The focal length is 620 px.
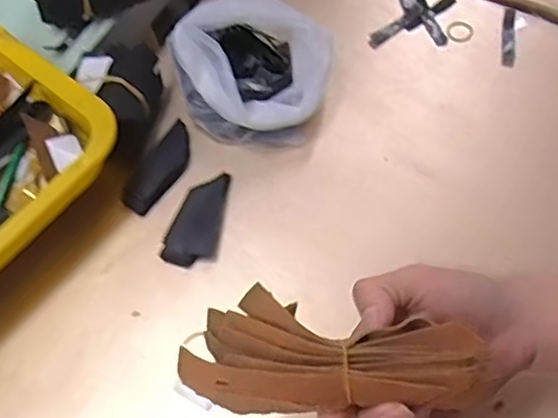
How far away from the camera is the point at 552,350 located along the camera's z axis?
1.137ft

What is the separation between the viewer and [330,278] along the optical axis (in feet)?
1.49

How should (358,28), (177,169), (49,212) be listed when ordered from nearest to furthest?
(49,212)
(177,169)
(358,28)

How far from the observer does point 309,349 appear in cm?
29.0

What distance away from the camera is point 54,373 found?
43.6 cm

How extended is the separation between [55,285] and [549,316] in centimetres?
33.5

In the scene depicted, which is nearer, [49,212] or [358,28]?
[49,212]

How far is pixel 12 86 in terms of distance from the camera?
496mm

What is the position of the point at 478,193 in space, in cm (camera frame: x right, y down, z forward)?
(14.9, -1.1, 47.1)

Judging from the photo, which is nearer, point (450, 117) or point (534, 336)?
point (534, 336)

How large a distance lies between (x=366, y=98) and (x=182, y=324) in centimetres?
23.4

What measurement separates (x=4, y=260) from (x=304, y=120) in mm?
246

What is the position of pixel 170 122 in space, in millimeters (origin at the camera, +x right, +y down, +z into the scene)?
(-89, -70, 507)

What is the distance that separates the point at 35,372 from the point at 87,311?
0.178 feet

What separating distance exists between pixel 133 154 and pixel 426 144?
0.750 ft

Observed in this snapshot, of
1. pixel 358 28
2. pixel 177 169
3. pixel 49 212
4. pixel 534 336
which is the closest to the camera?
pixel 534 336

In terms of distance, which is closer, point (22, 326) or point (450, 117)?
point (22, 326)

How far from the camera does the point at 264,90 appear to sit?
48.7 cm

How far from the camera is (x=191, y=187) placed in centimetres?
48.1

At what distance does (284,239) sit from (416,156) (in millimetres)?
122

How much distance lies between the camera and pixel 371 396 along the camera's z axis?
291 mm

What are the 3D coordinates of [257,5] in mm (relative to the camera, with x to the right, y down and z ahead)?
(-17, -158, 486)

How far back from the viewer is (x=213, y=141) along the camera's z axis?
1.649 feet
